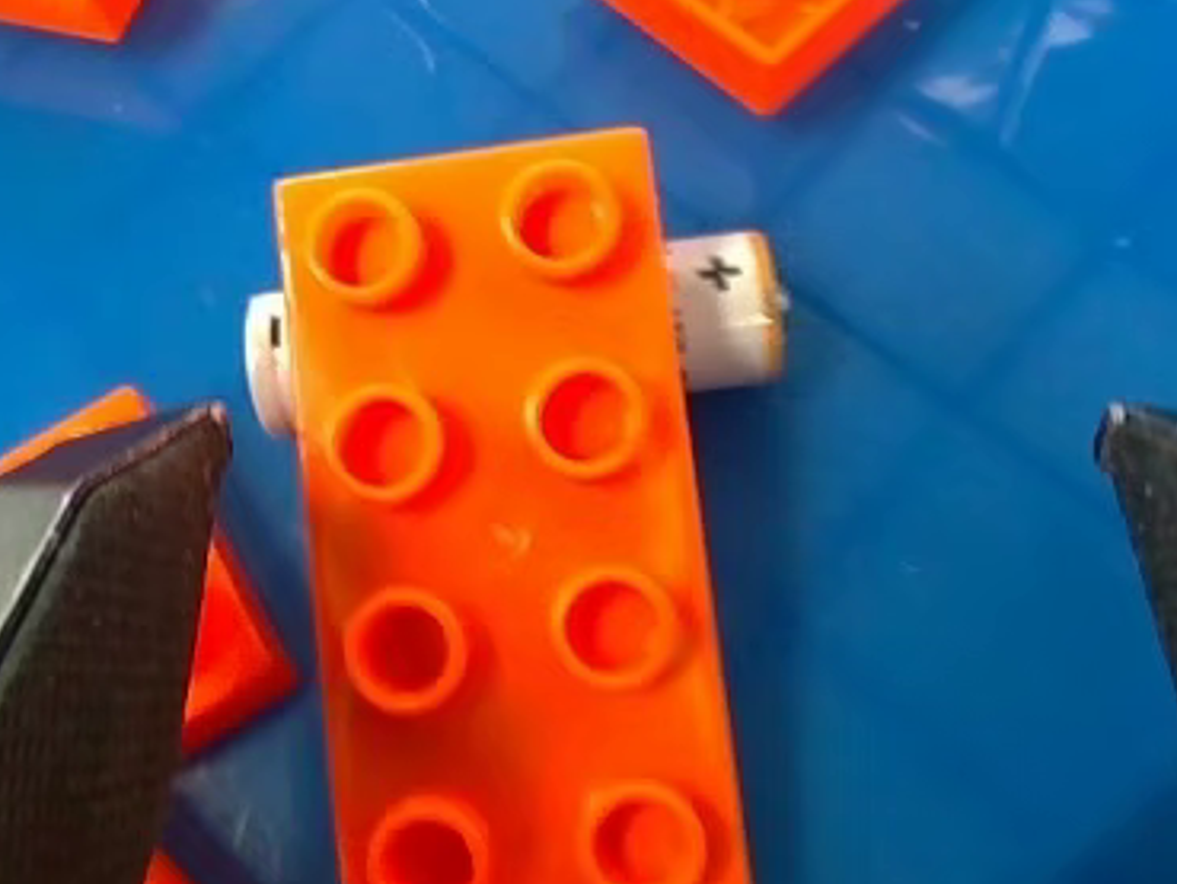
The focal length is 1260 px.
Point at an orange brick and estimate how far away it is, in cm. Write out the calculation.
Location: (505, 531)
Opposite edges: (312, 575), (701, 528)
Apparent size = sqrt((701 - 312)^2 + (575 - 528)^2) = 392 px
Physical size ≈ 3.0 cm
Distance from the camera = focal length * physical size / apparent size = 1260 * 3.0 / 392 = 9.6 cm
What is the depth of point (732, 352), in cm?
10.7
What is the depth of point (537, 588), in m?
0.096
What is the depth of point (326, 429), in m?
0.100
